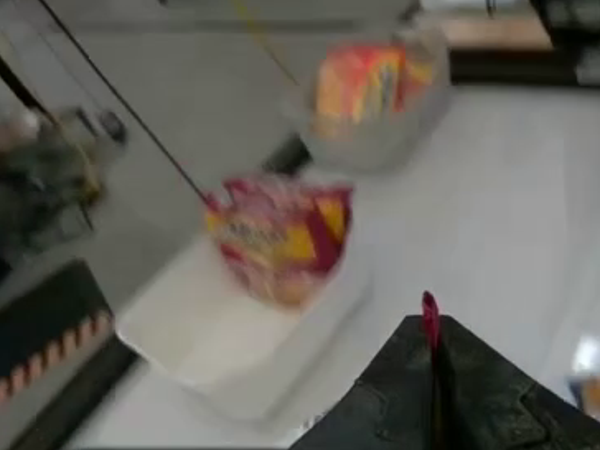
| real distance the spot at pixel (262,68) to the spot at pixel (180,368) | 2.66 meters |
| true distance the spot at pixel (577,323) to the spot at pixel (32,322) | 2.12 meters |
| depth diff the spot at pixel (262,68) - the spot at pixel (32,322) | 0.87 meters |
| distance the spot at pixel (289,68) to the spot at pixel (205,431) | 2.60 meters |
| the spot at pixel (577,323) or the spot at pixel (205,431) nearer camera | The spot at pixel (577,323) |
